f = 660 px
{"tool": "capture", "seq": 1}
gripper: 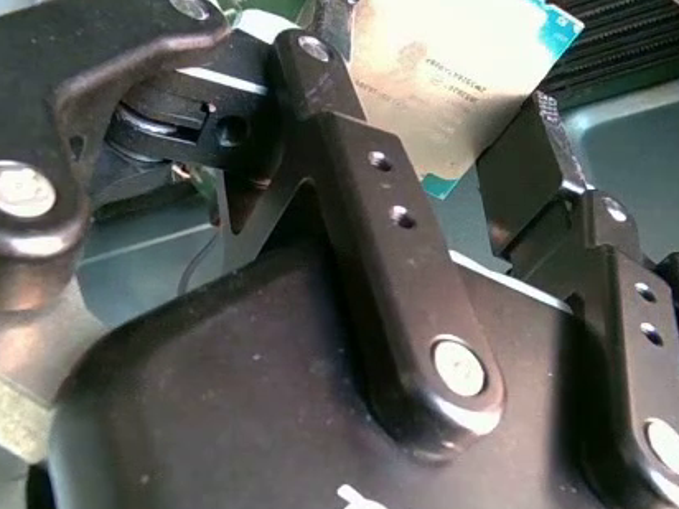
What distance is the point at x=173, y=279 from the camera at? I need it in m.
0.287 meters.

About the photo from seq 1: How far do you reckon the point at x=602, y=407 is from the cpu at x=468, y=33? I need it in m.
0.083 meters.

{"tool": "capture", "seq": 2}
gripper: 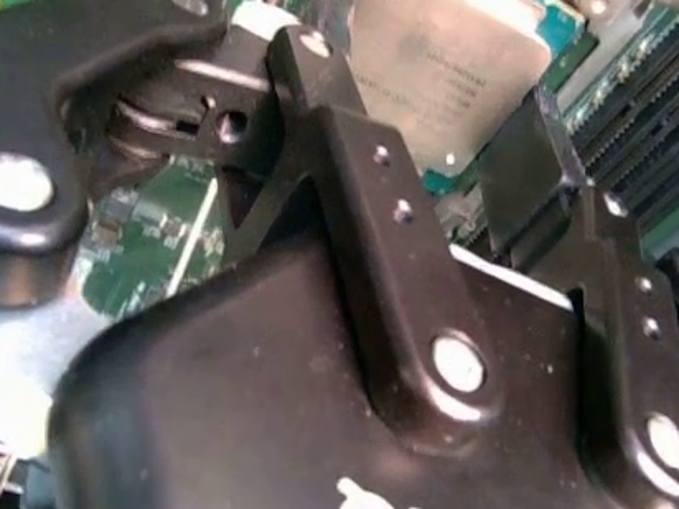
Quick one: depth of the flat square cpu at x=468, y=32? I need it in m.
0.127 meters.

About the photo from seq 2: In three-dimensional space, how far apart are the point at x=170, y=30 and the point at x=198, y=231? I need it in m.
0.109 meters.

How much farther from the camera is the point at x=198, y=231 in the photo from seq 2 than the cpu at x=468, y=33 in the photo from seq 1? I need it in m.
0.066 meters.

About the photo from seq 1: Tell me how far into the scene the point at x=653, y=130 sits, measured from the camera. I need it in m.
0.241 meters.

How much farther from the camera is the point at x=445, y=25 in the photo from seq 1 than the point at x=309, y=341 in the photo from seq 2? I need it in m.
0.063 meters.

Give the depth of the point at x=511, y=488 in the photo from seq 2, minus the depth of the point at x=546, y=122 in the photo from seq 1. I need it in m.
-0.068 meters.

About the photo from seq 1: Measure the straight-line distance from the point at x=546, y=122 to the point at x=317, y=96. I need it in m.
0.058 meters.

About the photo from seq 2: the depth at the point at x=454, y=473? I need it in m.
0.060 meters.

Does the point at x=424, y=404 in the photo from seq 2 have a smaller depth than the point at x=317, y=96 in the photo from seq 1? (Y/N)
Y.

